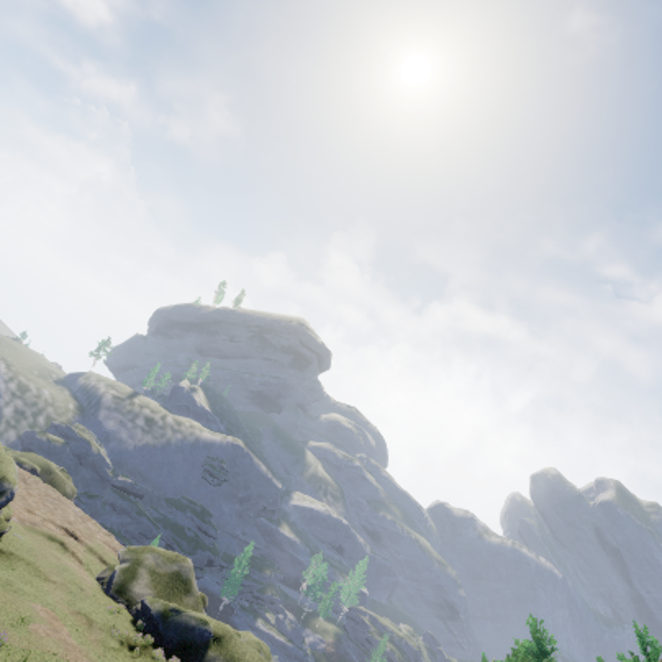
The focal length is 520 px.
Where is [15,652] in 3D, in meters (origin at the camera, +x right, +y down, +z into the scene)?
(-15.21, 15.20, 24.57)

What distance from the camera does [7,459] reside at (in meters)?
43.1

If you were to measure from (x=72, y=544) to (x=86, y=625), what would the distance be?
18771 millimetres

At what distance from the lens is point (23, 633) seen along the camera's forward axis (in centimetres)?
2701

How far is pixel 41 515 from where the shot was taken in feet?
188

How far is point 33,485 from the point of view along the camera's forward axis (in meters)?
64.5

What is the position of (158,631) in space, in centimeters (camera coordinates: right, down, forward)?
(-1229, 2044, 3687)

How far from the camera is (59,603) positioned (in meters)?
34.1

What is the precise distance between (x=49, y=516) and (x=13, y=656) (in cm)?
3932

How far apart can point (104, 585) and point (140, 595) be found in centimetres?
593

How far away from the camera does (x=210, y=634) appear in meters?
36.4

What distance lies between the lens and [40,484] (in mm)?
66118

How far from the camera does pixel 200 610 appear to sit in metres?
43.6

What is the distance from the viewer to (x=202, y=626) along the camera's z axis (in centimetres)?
3653

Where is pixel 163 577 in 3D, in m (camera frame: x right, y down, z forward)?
(-14.53, 20.39, 44.53)
